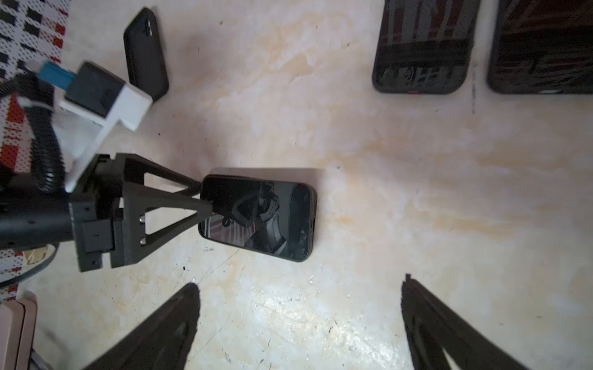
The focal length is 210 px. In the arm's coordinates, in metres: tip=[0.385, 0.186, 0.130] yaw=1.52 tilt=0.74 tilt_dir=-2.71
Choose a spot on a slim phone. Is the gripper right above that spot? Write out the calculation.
Slim phone: at (542, 47)
Going straight down, the gripper lands at: (344, 256)
Offset right in the picture ≈ 0.153 m
Offset up in the picture ≈ 0.149 m
Picture right, in the arm's axes = (cos(yaw), sin(yaw)) = (cos(1.52), sin(1.52)) = (0.051, 0.999)
Picture up, in the arm's axes = (-sin(yaw), cos(yaw)) = (-0.999, 0.051)
Move = offset right * picture right + offset up * picture up = 0.153 * (0.051, 0.999) + 0.149 * (-0.999, 0.051) = (-0.141, 0.160) m
New position = tip + move = (0.385, 0.186) + (-0.141, 0.160) = (0.244, 0.346) m
Distance to move = sqrt((-0.141)^2 + 0.160^2) = 0.213 m
Lined up (within 0.02 m)? 0.213 >= 0.02, so no
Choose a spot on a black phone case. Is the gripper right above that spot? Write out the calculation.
Black phone case: at (147, 70)
Going straight down, the gripper lands at: (344, 256)
Offset right in the picture ≈ -0.306 m
Offset up in the picture ≈ 0.258 m
Picture right, in the arm's axes = (cos(yaw), sin(yaw)) = (cos(1.52), sin(1.52)) = (0.051, 0.999)
Picture up, in the arm's axes = (-sin(yaw), cos(yaw)) = (-0.999, 0.051)
Move = offset right * picture right + offset up * picture up = -0.306 * (0.051, 0.999) + 0.258 * (-0.999, 0.051) = (-0.273, -0.293) m
New position = tip + move = (0.385, 0.186) + (-0.273, -0.293) = (0.112, -0.107) m
Distance to move = sqrt((-0.273)^2 + (-0.293)^2) = 0.400 m
Lined up (within 0.02 m)? 0.400 >= 0.02, so no
